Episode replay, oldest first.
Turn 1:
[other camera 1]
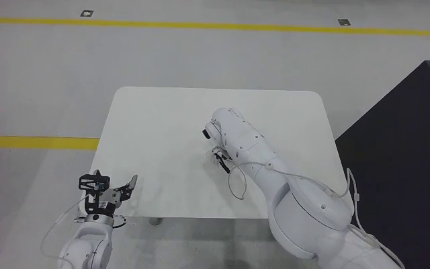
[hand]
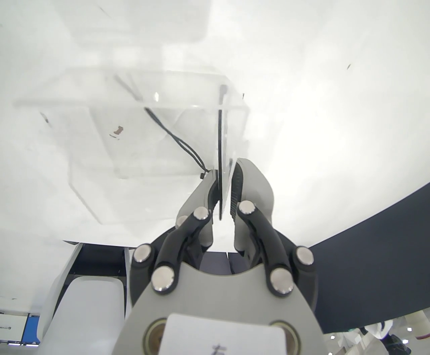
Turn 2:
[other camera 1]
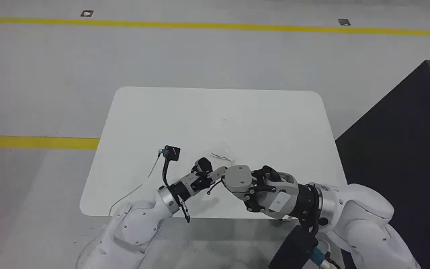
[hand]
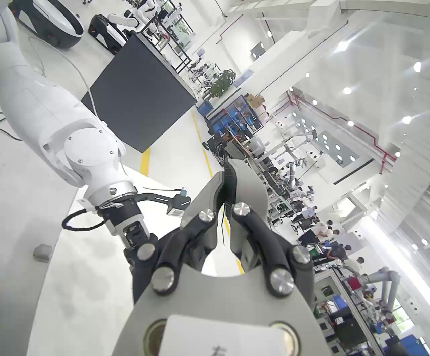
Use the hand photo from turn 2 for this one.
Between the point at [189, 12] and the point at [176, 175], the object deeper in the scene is the point at [189, 12].
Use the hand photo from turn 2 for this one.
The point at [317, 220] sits one hundred ninety inches from the camera.
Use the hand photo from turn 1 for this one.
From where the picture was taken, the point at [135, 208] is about seven inches away.
